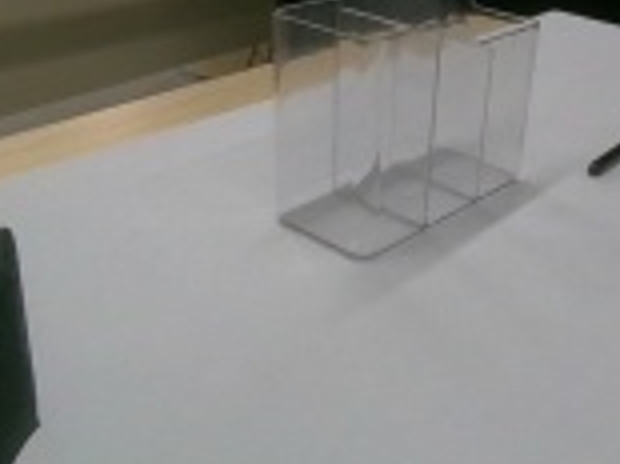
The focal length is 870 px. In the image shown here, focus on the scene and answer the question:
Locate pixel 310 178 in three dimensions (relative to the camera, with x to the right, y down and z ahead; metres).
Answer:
(0.001, -0.024, 0.389)

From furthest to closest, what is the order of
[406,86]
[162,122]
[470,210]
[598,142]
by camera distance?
[162,122] → [598,142] → [470,210] → [406,86]

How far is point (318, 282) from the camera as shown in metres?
0.368

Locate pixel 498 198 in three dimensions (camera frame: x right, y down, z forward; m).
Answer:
(0.096, -0.017, 0.436)

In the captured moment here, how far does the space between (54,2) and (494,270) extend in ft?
4.641

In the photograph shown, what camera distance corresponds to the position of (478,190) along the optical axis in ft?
1.401

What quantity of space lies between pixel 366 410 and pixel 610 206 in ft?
0.662

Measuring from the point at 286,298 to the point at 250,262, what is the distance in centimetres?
3.2

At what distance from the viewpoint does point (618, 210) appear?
1.393 ft

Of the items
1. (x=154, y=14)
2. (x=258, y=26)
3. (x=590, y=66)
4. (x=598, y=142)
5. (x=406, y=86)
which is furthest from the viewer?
(x=258, y=26)

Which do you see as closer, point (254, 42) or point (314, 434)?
point (314, 434)

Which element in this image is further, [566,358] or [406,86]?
[406,86]

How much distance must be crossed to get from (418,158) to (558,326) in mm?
96

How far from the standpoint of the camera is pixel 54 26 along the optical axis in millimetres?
1624

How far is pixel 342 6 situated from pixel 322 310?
0.141 m

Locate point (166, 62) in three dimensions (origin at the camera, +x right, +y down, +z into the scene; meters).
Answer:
(-0.298, -0.357, 1.828)

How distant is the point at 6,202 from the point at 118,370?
0.154m

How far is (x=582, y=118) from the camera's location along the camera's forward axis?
0.535 metres

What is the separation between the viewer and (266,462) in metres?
0.276

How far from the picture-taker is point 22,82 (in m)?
1.622

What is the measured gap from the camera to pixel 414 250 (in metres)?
0.390

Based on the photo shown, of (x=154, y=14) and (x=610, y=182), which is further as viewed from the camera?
(x=154, y=14)

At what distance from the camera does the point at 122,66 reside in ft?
5.774
